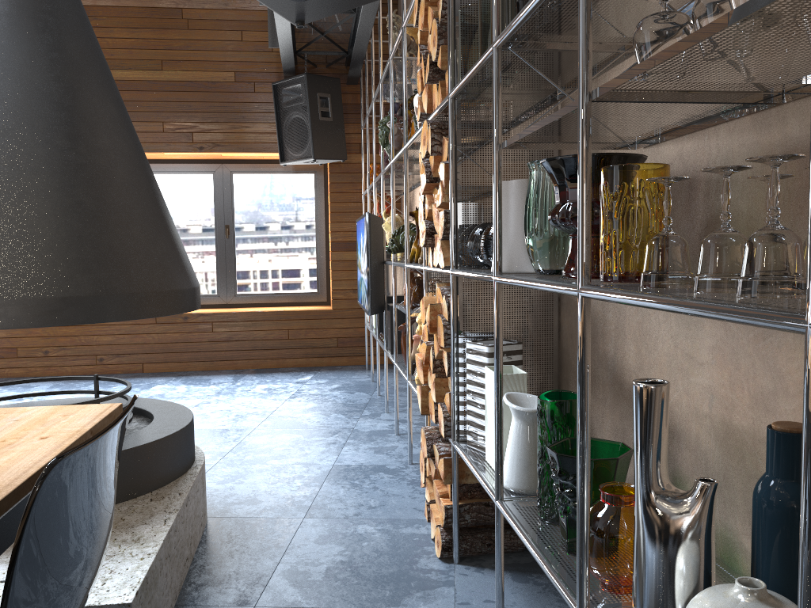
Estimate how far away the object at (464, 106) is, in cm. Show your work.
Edge pixels: (425, 116), (490, 116)
True span: about 25.7 cm
Apparent span = 490 - 425 = 65 px
Focal length: about 700 px
Depth = focal length * true span / apparent span = 700 * 25.7 / 65 = 276.8 cm
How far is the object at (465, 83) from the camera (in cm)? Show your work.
Edge pixels: (434, 105), (499, 79)
True span: about 24.3 cm
Apparent span = sqrt((499 - 434)^2 + (105 - 79)^2) = 70 px
Depth = focal length * true span / apparent span = 700 * 24.3 / 70 = 243.0 cm
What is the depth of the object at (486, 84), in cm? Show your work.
Edge pixels: (450, 92), (547, 84)
True span: about 32.5 cm
Apparent span = sqrt((547 - 450)^2 + (92 - 84)^2) = 97 px
Depth = focal length * true span / apparent span = 700 * 32.5 / 97 = 234.5 cm
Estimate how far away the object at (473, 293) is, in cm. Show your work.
Edge pixels: (437, 286), (519, 295)
True span: about 30.6 cm
Apparent span = sqrt((519 - 437)^2 + (295 - 286)^2) = 82 px
Depth = focal length * true span / apparent span = 700 * 30.6 / 82 = 261.2 cm
